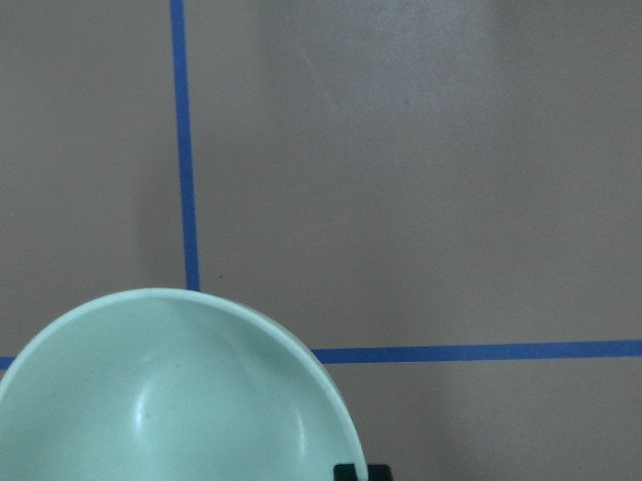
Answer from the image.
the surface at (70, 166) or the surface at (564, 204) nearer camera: The surface at (564, 204).
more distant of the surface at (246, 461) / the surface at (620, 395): The surface at (620, 395).
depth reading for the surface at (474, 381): 12 inches.
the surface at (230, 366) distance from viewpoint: 7 inches.
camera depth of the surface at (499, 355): 12 inches.
